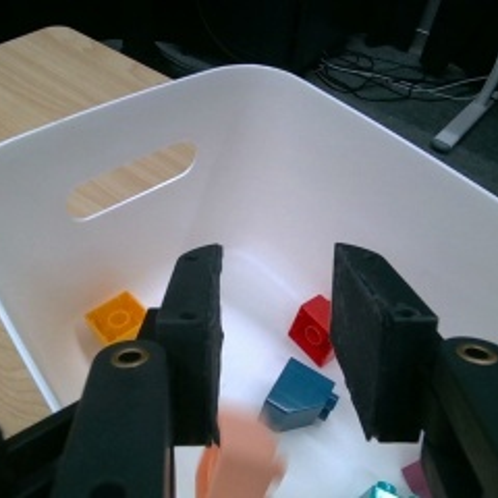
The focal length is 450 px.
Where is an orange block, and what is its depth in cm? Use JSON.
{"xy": [113, 318], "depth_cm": 27.5}
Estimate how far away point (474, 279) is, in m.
0.21
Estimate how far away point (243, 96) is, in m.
0.25
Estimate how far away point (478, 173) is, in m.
1.46
